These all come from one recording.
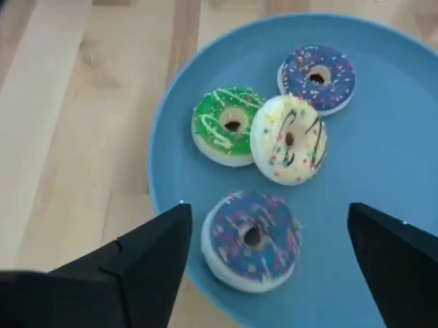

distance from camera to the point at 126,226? 171 mm
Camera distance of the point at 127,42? 229 mm
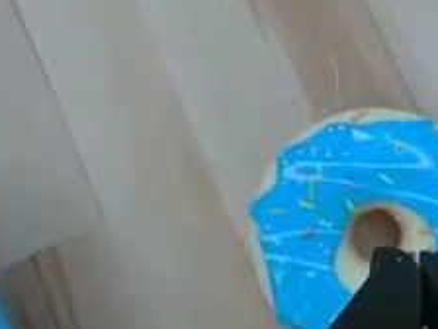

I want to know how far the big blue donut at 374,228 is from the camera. 204 mm
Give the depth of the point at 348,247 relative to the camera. 200 mm
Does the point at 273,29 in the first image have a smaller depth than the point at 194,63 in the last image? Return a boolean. true
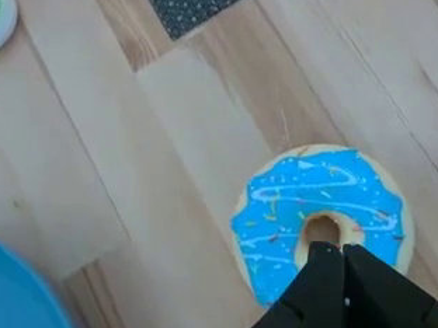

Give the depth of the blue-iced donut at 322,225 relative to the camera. 205 mm
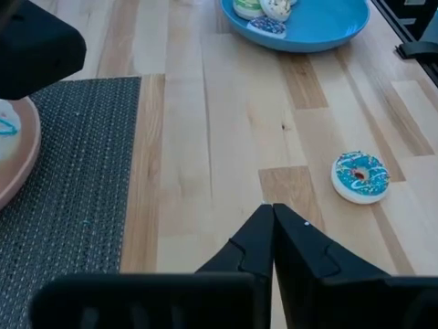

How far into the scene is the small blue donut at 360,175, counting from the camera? 241 mm
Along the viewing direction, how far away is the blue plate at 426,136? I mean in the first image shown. 172 mm
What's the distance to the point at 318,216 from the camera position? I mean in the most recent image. 237 mm
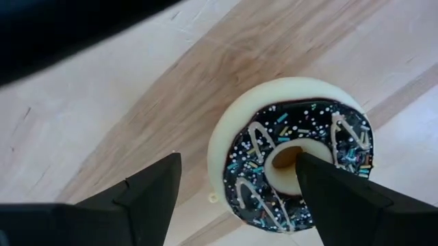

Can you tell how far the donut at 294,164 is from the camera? 108 mm
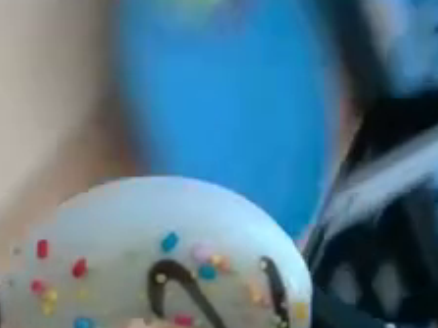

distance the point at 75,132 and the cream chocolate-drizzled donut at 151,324 190 mm
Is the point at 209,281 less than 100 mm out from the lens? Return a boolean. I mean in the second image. false
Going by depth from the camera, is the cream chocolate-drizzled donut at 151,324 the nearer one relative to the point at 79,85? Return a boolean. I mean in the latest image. true
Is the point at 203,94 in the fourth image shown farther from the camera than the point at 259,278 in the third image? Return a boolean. true
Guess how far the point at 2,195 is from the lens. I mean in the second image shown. 264 mm
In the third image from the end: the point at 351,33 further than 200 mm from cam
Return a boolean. true
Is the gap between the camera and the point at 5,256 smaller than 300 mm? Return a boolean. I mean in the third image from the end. true
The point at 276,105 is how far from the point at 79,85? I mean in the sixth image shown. 161 mm
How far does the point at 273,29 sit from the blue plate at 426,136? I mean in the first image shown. 118 mm
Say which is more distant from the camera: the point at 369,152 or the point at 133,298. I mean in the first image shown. the point at 369,152
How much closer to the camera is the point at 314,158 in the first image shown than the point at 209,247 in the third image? 81 mm
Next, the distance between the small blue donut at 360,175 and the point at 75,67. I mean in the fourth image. 225 mm
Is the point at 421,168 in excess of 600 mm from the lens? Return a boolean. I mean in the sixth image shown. false
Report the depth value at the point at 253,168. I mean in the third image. 237 mm
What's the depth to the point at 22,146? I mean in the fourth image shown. 261 mm
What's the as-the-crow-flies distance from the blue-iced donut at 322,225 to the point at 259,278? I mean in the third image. 38 mm
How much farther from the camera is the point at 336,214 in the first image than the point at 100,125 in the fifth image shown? 34 mm
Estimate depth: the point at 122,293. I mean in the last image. 86 mm
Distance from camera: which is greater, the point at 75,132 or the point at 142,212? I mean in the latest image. the point at 75,132
